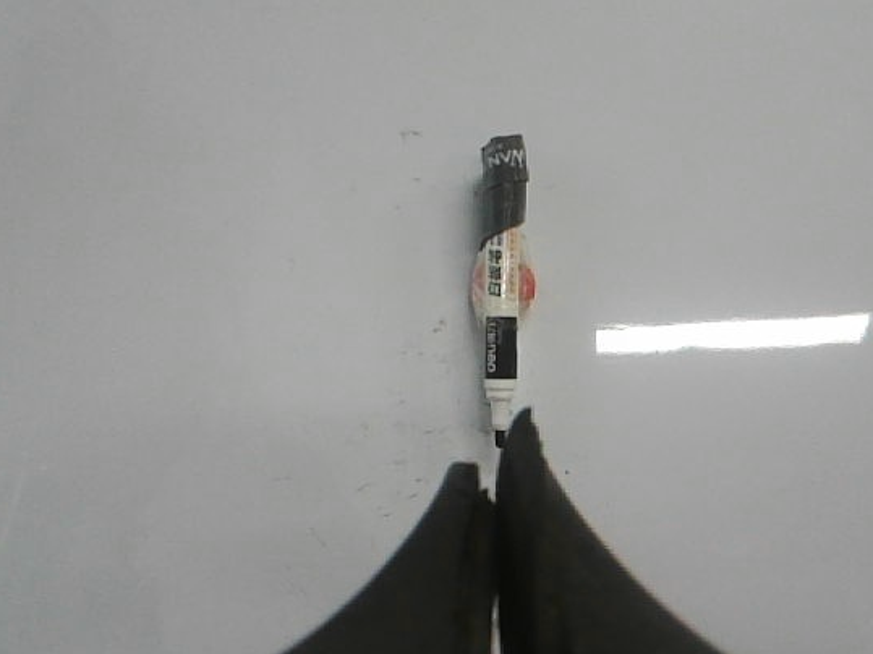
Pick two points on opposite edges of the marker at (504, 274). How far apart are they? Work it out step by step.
Real size: about 12.9 cm
Endpoints: (493, 429), (514, 135)
Size in pixels = sqrt((514 - 493)^2 + (429 - 135)^2) = 295 px
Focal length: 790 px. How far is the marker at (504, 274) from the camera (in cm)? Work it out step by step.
Distance = focal length * real size / size in pixels = 790 * 12.9 / 295 = 34.5 cm
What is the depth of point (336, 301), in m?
0.38
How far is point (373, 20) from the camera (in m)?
0.38
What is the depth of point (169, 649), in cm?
36.9
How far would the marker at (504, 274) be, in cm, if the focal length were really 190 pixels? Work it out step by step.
Distance = focal length * real size / size in pixels = 190 * 12.9 / 295 = 8.3 cm
